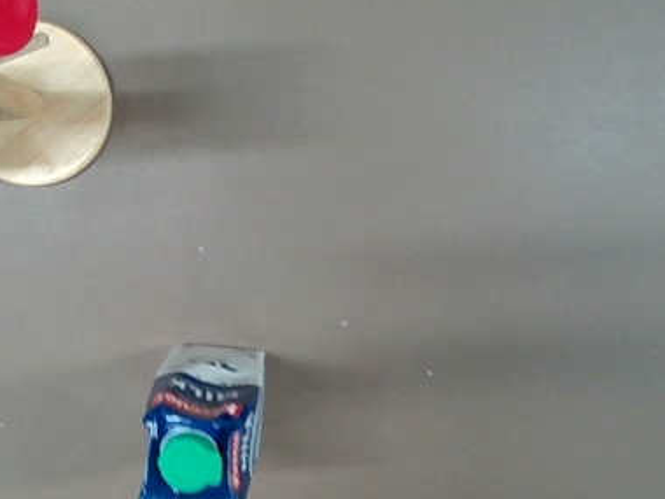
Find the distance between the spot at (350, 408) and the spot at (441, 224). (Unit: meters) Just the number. 0.169
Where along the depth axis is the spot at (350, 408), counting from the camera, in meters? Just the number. 0.568
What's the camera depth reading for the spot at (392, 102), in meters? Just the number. 0.554
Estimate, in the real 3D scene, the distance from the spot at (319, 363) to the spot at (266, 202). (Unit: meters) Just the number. 0.140
